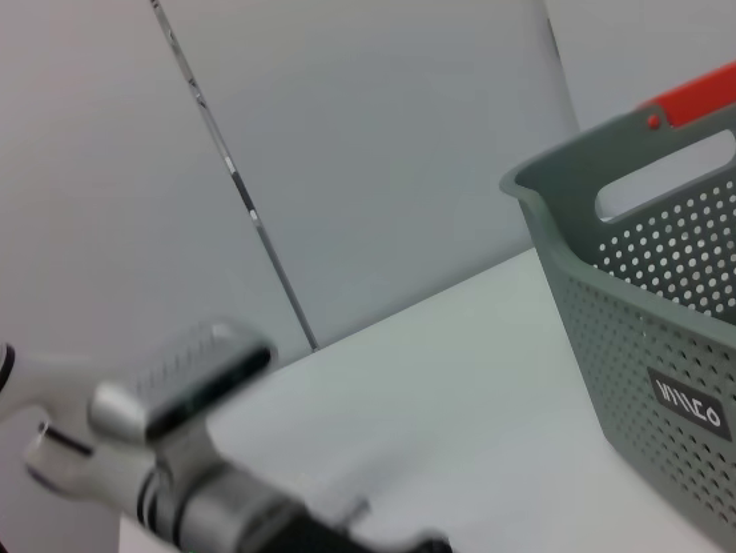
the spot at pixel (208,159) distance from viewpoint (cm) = 80.9
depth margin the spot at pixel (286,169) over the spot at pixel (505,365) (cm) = 14.9
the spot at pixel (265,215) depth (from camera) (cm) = 83.8
